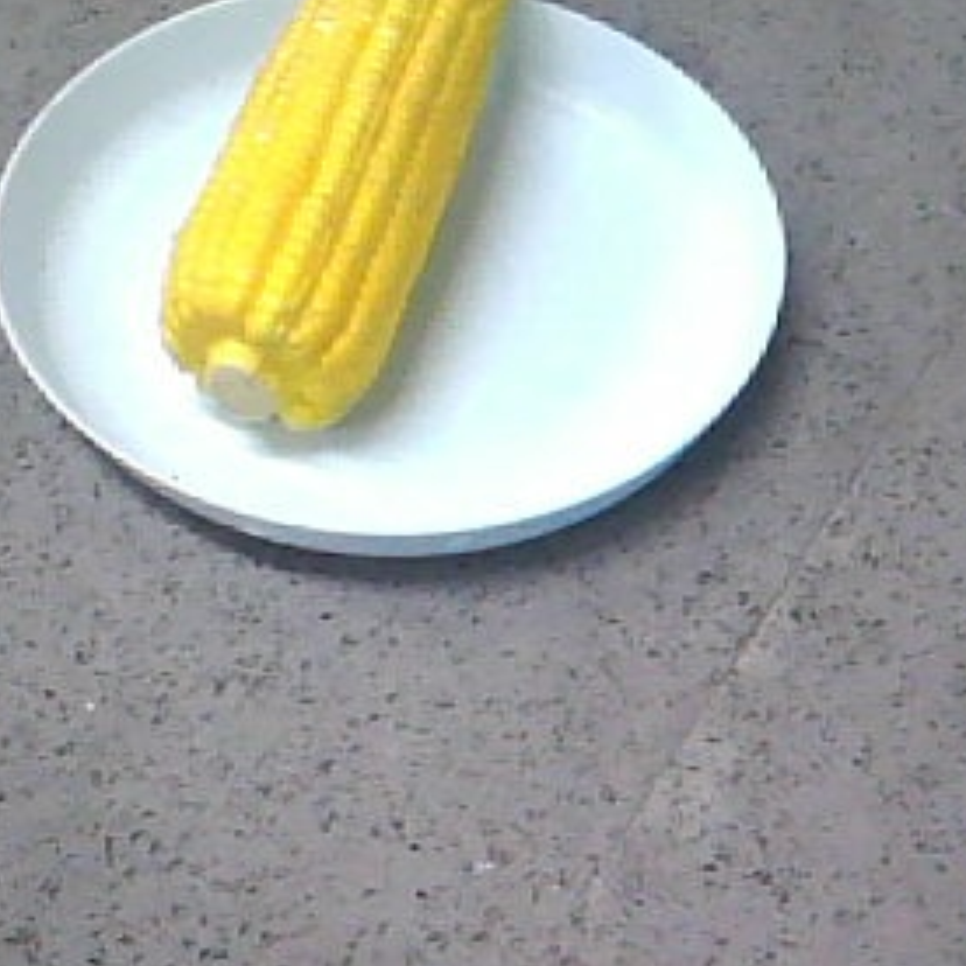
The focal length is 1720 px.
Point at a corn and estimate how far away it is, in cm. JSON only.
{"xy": [302, 243], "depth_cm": 36.2}
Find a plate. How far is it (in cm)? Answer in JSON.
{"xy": [600, 295], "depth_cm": 42.6}
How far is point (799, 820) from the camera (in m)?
0.35
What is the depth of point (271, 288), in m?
0.36
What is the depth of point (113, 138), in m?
0.43
